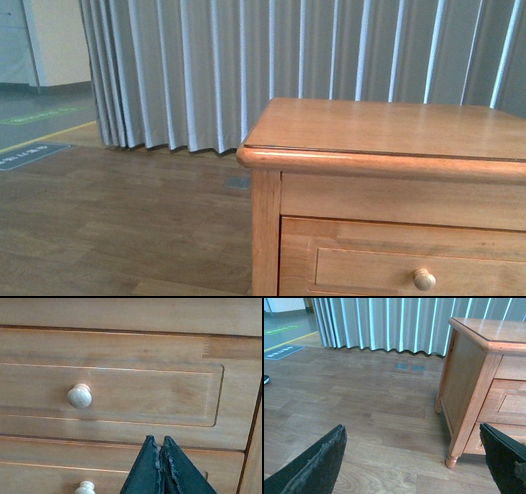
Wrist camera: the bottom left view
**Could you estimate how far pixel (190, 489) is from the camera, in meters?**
About 0.080 meters

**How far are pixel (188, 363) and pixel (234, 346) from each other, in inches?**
About 1.8 inches

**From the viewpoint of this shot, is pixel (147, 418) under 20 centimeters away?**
No

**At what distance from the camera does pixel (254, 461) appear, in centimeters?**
About 47.0 centimeters

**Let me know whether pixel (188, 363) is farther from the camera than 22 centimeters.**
Yes

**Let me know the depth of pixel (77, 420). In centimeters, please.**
About 45.2 centimeters

